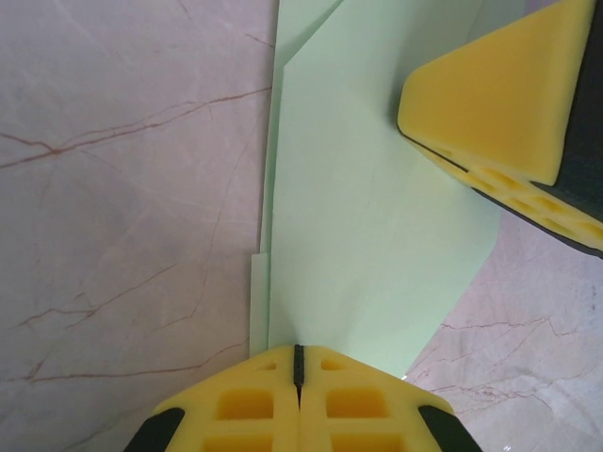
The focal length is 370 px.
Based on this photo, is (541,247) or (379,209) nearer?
(379,209)

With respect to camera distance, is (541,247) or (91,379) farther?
(541,247)

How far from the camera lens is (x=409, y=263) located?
0.365ft

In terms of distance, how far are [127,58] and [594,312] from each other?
24.2 centimetres

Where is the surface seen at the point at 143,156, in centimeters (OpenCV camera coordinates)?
(-2.8, -1.3, 6.8)

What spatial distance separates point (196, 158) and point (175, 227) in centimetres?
1.4

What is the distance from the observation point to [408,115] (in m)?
0.090

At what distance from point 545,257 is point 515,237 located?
29 mm

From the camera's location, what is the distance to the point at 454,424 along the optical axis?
0.190 ft

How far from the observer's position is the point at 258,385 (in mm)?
71

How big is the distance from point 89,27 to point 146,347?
59mm

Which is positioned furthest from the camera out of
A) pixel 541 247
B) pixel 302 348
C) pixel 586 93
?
pixel 541 247

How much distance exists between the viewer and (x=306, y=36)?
0.081 meters

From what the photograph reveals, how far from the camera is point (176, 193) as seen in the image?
72mm

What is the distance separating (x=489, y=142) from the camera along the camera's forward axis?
0.241ft

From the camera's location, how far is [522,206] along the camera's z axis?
0.323 ft

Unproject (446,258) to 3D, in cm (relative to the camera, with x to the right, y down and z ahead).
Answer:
(4.9, 1.0, 12.0)

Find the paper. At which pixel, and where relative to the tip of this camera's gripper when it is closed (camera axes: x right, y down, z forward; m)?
(362, 216), offset (0.017, -0.038, 0.005)
